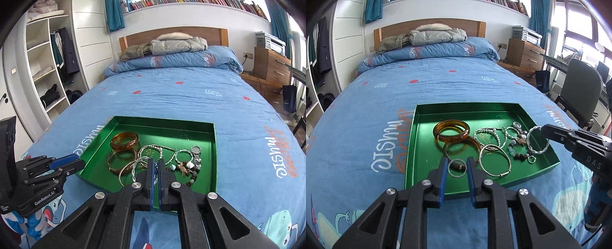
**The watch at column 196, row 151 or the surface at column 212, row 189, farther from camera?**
the watch at column 196, row 151

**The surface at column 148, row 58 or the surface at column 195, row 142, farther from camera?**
the surface at column 148, row 58

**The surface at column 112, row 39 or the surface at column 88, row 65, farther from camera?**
the surface at column 112, row 39

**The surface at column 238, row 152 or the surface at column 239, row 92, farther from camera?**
the surface at column 239, row 92

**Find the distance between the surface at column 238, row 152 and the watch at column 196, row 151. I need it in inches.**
4.4 in

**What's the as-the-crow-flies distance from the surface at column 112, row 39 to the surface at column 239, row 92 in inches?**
78.3 in

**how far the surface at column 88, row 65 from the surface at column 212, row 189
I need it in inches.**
68.0 in

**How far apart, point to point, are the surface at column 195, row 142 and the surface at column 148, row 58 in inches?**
44.7 in

